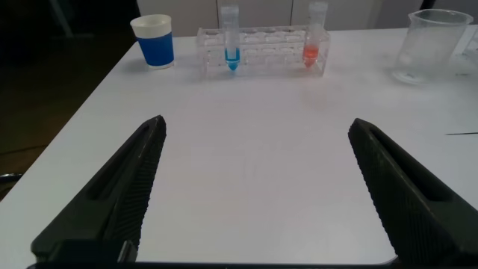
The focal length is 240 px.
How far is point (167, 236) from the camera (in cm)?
23.4
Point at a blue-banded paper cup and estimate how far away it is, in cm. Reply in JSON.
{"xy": [151, 45], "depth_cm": 46.6}
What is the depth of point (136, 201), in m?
0.084
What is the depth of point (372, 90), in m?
0.417
